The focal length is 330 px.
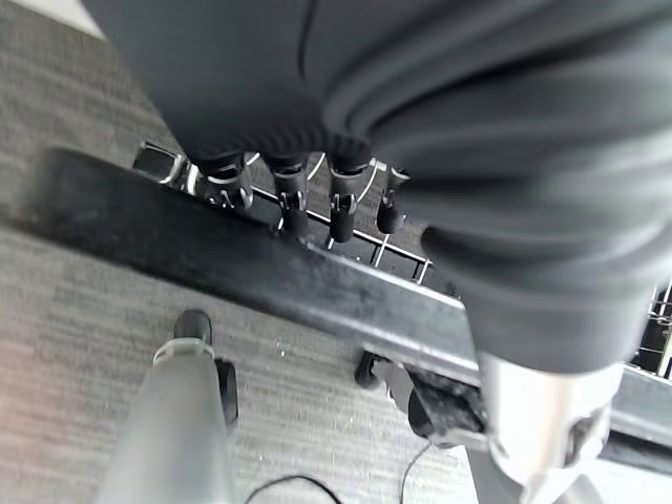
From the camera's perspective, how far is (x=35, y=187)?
10.9cm

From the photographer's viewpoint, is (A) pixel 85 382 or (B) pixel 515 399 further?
(A) pixel 85 382

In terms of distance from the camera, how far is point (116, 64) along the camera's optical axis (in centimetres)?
56.3

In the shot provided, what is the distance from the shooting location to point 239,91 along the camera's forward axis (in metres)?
0.067

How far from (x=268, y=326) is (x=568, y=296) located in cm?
66.5

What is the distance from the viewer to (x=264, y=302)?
12.9cm

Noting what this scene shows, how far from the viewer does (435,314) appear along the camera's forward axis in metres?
0.149

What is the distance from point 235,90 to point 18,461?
0.905 m

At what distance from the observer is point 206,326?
626 millimetres

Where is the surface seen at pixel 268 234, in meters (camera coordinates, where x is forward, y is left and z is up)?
(0.126, 0.028, 0.014)

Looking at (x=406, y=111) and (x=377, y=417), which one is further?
(x=377, y=417)

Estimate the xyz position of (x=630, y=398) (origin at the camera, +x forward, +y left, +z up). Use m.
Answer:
(0.144, -0.129, -0.057)

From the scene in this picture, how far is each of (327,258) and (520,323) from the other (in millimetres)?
75

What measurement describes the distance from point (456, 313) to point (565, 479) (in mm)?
72

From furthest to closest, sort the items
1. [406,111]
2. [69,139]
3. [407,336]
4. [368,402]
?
[368,402], [69,139], [407,336], [406,111]

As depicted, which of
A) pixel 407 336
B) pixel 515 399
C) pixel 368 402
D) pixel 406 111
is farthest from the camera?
pixel 368 402

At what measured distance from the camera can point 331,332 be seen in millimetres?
138

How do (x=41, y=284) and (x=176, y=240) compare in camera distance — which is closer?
(x=176, y=240)

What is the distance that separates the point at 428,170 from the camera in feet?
0.208

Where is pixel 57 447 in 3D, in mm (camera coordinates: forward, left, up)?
(631, 545, -343)

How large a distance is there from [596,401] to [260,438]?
758 millimetres

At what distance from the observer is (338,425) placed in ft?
2.489
